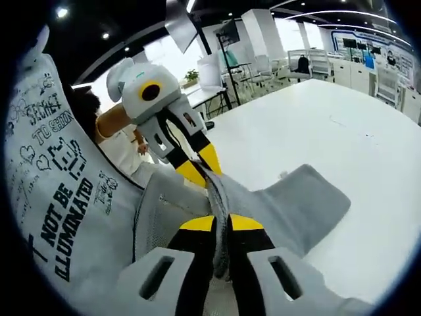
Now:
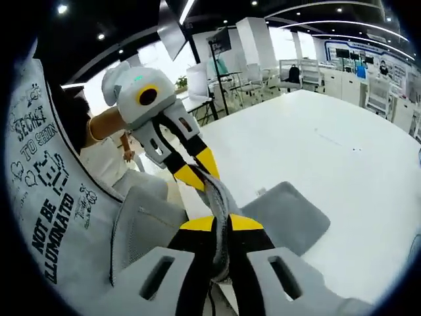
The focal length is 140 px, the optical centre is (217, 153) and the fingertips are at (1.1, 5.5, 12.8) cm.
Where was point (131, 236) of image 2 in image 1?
[154, 224]
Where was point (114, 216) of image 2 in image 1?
[136, 202]
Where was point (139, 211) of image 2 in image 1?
[161, 198]
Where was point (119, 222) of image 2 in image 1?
[141, 209]
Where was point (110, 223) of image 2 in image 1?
[131, 209]
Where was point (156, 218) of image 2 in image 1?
[178, 206]
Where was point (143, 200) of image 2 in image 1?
[165, 187]
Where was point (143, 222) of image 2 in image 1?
[165, 210]
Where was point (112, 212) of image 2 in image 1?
[133, 198]
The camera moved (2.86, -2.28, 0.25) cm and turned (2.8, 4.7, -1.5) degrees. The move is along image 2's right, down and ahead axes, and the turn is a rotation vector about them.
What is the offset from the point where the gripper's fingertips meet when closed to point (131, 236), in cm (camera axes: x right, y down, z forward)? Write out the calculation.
In image 1: (154, 224)
Lens distortion: too large to triangulate
Depth ~ 19.1 cm
Right of the camera ~ -16.5 cm
Down from the camera ~ 15.9 cm
From the fingertips = (right, down, depth) - fingertips = (-16.5, 15.9, 19.1) - (1.1, 5.5, 12.8) = (-17.6, 10.4, 6.3) cm
Between the fingers? no
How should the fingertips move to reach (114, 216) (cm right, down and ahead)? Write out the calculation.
In image 1: (136, 202)
Lens distortion: too large to triangulate
Depth ~ 19.8 cm
Right of the camera ~ -20.4 cm
Down from the camera ~ 12.5 cm
From the fingertips = (right, down, depth) - fingertips = (-20.4, 12.5, 19.8) - (1.1, 5.5, 12.8) = (-21.5, 7.0, 7.0) cm
Between the fingers? no
